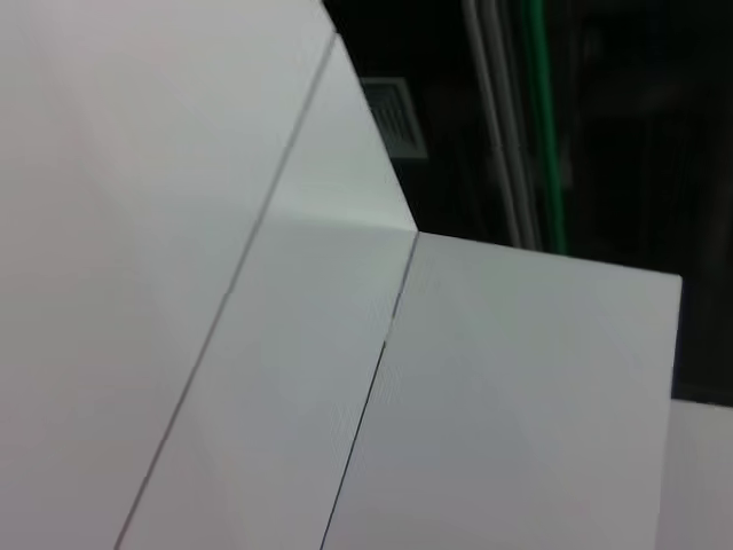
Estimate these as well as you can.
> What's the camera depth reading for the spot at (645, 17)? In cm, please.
~257 centimetres
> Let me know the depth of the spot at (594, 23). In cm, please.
~263 centimetres
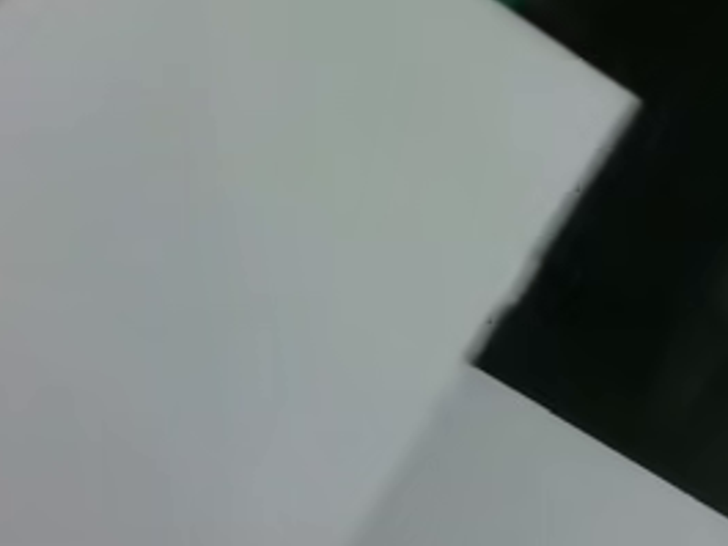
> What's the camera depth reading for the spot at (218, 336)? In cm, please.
~102 centimetres
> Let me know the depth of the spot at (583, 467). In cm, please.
~174 centimetres
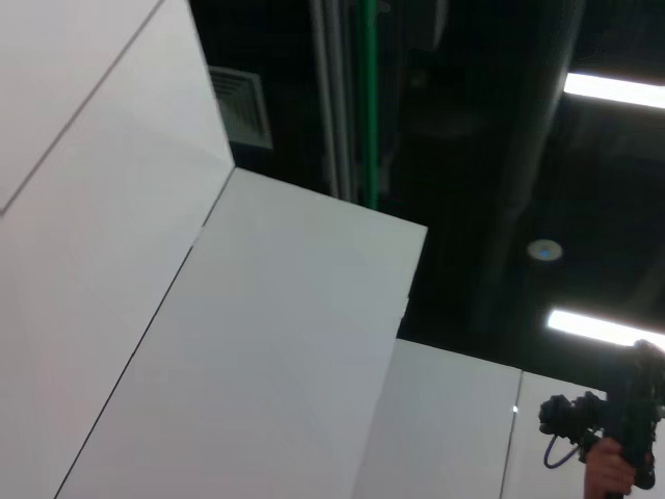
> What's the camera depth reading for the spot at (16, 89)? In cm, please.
~64 centimetres
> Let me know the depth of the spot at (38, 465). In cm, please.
~79 centimetres
